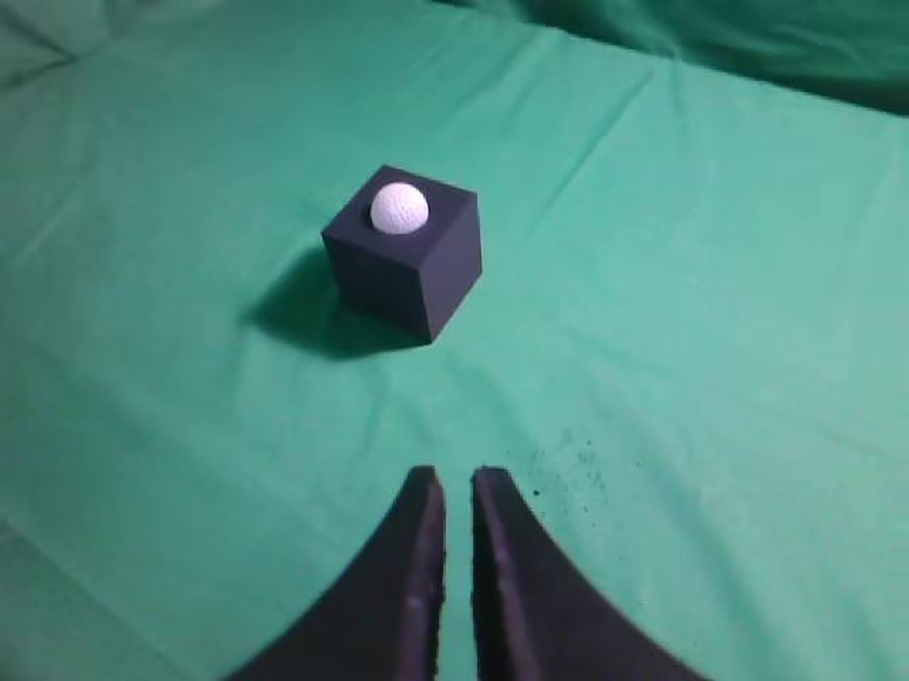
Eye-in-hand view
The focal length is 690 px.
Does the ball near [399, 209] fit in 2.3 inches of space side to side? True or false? True
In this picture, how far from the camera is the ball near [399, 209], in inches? 18 inches
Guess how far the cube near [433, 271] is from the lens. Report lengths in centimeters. 47 centimeters
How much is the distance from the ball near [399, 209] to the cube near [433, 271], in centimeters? 5 centimeters
